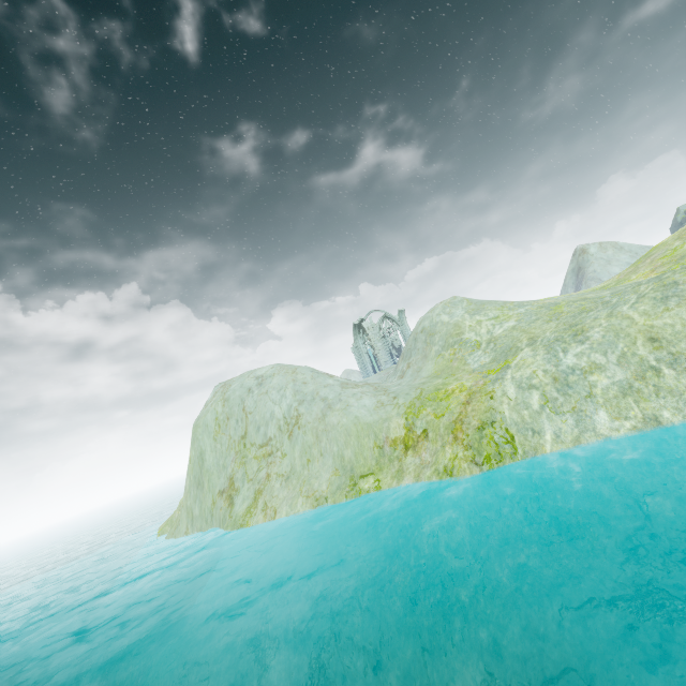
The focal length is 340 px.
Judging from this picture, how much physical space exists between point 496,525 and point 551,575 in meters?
1.83

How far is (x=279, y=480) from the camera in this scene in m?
17.4

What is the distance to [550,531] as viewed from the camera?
934 centimetres

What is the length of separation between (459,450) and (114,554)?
43716mm

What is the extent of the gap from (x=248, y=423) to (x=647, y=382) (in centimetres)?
1870

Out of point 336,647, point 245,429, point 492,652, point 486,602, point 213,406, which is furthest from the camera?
point 213,406

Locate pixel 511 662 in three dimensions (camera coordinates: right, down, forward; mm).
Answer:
(3851, 7299, 7824)

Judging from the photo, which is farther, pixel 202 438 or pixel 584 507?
pixel 202 438

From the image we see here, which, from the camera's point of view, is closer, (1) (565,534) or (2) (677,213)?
(1) (565,534)

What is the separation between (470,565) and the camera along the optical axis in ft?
32.1

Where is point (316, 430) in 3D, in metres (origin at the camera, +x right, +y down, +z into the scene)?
(-1.33, 4.43, 17.41)

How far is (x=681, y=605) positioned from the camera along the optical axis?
6.62 metres

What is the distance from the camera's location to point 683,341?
10336 millimetres

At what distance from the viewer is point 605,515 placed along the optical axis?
8914 millimetres

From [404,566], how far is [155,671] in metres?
9.72

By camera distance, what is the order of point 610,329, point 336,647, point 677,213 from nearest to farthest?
point 336,647 < point 610,329 < point 677,213

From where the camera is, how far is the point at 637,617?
6.84 m

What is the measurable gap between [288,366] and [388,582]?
48.8 ft

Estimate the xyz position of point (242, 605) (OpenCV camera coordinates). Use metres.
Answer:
(-3.72, 9.73, 12.73)

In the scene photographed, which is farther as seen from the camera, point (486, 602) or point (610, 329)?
point (610, 329)

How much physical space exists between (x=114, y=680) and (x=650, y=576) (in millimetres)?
18751

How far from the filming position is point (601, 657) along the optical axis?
6.77 metres

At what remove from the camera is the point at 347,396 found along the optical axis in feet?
61.1
